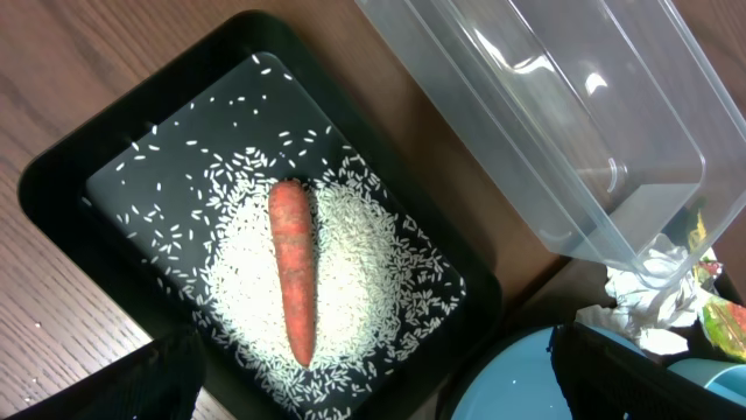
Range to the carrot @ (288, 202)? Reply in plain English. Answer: The camera is separated from the carrot @ (288, 202) by 25.3 cm.
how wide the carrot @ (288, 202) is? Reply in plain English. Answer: The carrot @ (288, 202) measures 2.4 cm across.
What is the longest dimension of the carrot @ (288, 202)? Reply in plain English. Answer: Taking its longest dimension, the carrot @ (288, 202) measures about 13.1 cm.
